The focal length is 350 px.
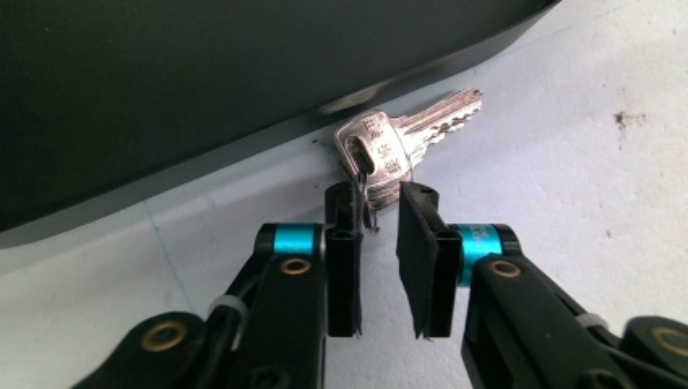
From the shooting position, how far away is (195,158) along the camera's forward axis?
9.1cm

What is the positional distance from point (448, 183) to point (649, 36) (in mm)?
100

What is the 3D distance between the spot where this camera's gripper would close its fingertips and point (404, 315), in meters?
0.04

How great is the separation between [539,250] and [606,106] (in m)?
0.06

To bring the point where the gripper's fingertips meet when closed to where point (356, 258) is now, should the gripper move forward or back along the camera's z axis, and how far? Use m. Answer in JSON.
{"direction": "back", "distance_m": 0.036}

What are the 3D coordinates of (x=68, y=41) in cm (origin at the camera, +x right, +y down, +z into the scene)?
(-9.0, -5.0, 11.4)

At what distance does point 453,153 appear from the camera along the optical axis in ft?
0.41

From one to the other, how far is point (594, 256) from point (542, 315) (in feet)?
0.30

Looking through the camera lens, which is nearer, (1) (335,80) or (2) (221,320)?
(2) (221,320)

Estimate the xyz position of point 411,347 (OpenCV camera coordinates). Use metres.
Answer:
(0.023, 0.052, 0.119)

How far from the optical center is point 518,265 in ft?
0.23

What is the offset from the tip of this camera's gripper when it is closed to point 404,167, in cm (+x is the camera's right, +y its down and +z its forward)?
(1.0, -1.6, 0.1)

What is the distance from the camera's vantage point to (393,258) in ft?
0.39

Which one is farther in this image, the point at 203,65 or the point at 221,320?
the point at 203,65

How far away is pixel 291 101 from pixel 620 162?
124 mm

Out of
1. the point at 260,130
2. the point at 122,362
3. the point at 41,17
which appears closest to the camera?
the point at 122,362

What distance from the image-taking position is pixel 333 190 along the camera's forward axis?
91 mm

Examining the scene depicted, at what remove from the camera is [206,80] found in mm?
118

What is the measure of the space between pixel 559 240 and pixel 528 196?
0.064 ft

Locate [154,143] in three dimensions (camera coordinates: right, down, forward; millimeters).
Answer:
(-62, -17, 115)

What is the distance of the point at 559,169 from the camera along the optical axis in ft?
0.42

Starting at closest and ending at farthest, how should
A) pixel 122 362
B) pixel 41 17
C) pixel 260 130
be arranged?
pixel 122 362, pixel 260 130, pixel 41 17

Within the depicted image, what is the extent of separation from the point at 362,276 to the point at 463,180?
49 millimetres

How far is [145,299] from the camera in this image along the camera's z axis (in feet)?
0.36

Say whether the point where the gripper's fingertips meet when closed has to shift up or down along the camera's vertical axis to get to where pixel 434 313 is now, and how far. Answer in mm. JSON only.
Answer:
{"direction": "down", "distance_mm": 19}

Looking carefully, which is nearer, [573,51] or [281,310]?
[281,310]

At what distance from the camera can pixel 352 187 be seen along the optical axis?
97mm
